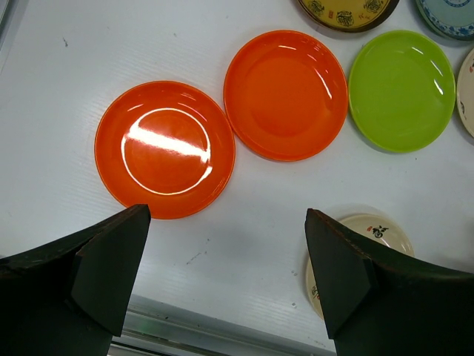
Q: Reading the photo left to right like a line of English text, do you come to the blue-grey patterned plate near (449, 18) before or after the photo's centre?
A: after
Q: To push the blue-grey patterned plate near (449, 18) aside, should the gripper travel along the right or left part of the frame?
A: right
